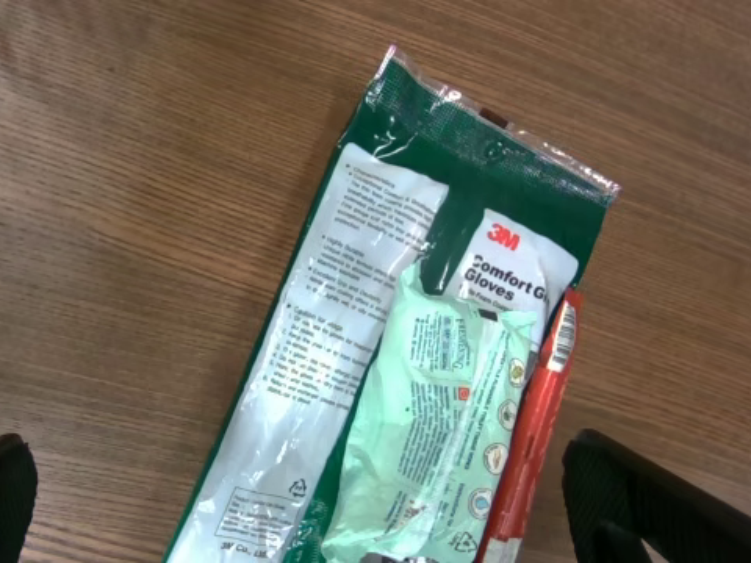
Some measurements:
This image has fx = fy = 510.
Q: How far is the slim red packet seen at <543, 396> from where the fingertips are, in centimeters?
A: 18.2 cm
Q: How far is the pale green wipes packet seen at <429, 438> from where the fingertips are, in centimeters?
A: 12.0 cm
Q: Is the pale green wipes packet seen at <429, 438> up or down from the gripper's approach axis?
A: down
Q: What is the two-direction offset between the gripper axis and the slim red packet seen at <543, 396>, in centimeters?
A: right 11.4 cm and down 7.9 cm
